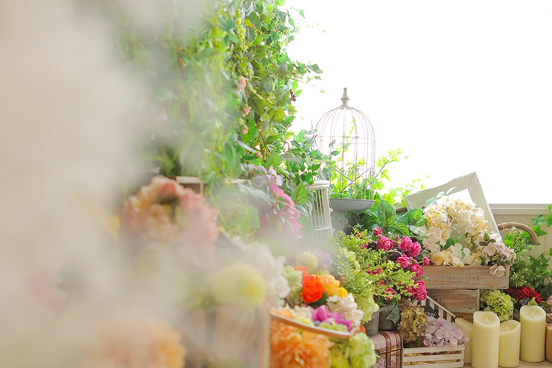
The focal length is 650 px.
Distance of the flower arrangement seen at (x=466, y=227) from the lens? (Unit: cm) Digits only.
198
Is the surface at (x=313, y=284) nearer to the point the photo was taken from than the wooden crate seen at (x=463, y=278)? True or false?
true
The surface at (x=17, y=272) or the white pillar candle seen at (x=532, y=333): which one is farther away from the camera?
white pillar candle seen at (x=532, y=333)
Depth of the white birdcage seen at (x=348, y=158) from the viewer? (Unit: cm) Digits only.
210
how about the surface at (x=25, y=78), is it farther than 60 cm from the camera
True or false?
true
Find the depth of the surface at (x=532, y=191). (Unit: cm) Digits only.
233
